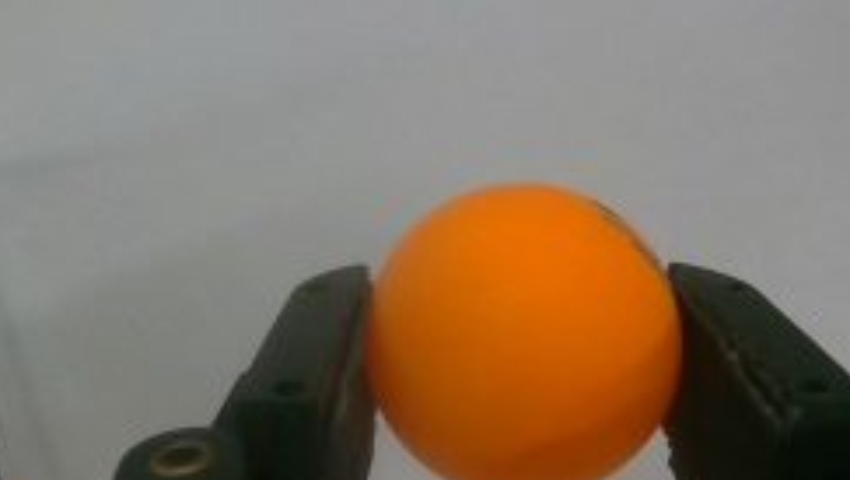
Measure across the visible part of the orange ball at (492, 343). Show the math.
Physical size ≈ 3.5 cm
Opposite edges: (369, 343), (680, 343)
Size in the image = 680 - 369 = 311 px
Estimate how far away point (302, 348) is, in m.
0.082
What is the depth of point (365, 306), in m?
0.095
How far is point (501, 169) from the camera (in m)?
0.248
